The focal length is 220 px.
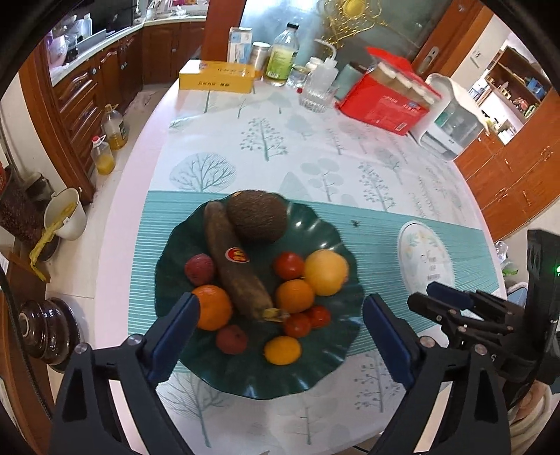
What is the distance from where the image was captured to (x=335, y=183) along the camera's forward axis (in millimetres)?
362

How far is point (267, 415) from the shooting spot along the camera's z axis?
0.180 meters

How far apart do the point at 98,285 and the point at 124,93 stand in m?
1.805

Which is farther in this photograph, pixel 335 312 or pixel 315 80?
pixel 315 80

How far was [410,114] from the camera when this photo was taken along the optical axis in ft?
1.592

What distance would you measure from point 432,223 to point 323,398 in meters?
0.440

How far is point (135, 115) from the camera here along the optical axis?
1.246 meters

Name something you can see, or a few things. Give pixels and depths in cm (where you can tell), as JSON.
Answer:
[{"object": "yellow box", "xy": [218, 75], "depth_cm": 37.9}, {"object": "white appliance", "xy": [451, 123]}, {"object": "brown overripe banana", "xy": [234, 266], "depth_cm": 20.8}, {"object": "avocado", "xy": [257, 215], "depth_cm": 22.4}, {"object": "dark green leaf-shaped plate", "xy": [325, 224], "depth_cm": 28.2}]

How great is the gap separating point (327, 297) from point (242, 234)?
0.128 meters

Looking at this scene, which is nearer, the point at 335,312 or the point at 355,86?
the point at 335,312

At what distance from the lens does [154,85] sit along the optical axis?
4.771 feet

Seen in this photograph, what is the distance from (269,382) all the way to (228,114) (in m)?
0.445

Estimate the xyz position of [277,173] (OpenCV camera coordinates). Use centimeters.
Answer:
(-0.2, -10.2, 33.4)

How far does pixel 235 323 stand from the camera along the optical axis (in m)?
0.214

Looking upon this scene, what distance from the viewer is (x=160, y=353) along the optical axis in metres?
0.066

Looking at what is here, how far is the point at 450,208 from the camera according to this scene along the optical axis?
1.616 feet

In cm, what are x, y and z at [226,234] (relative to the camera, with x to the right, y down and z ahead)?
(-5.5, -0.3, 22.3)

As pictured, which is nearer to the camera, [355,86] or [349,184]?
[349,184]
